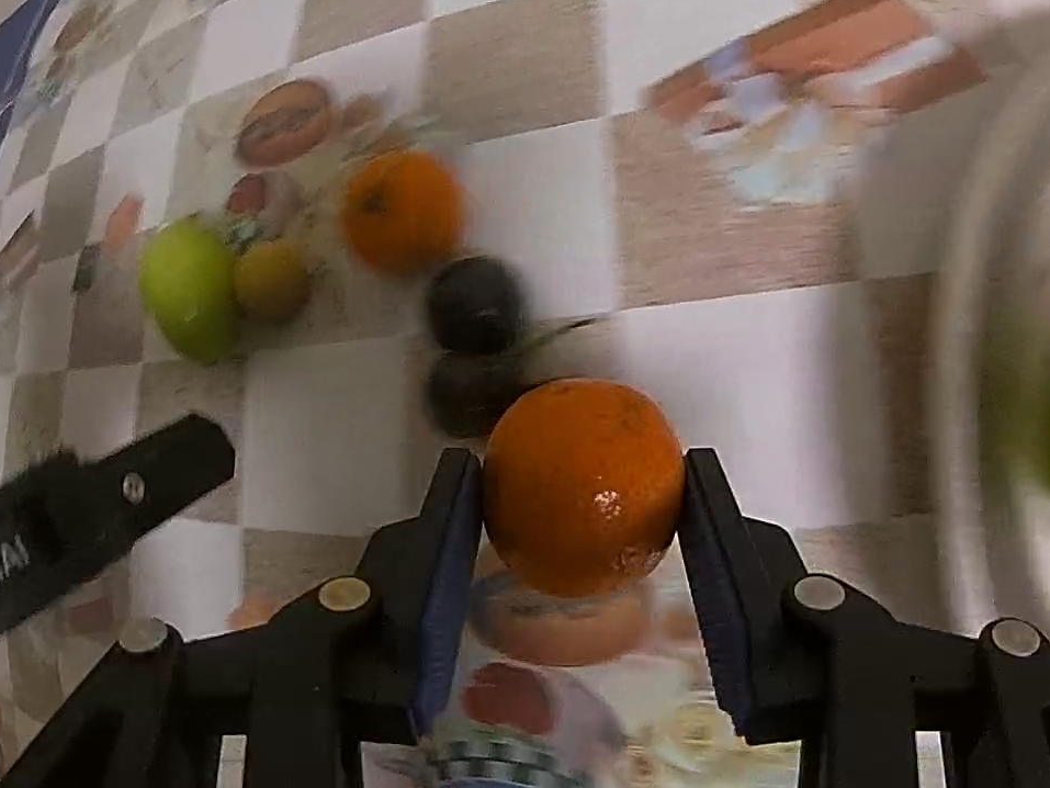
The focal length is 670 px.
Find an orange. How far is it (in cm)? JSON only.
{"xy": [584, 470], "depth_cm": 10.6}
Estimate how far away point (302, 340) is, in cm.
21.2
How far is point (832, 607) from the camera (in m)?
0.07
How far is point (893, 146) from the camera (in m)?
0.17
